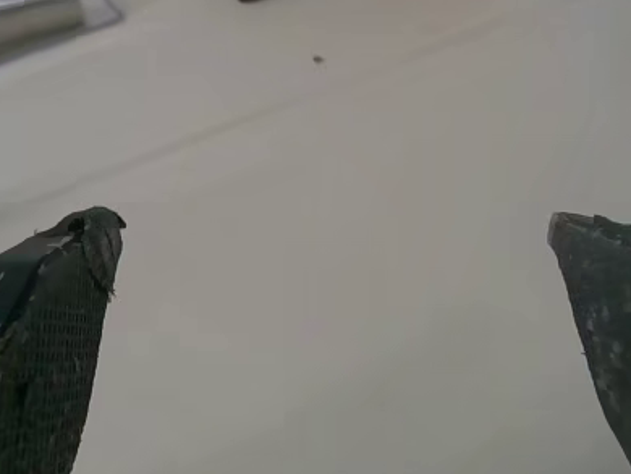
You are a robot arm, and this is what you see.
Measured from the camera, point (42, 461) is 7.2 cm away.
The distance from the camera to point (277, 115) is 31.1 cm.
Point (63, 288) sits 8.0 cm from the camera.
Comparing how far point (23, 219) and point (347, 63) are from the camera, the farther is point (347, 63).
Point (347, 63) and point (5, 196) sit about 18.7 cm from each other.
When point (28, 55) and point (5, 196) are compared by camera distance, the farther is point (28, 55).
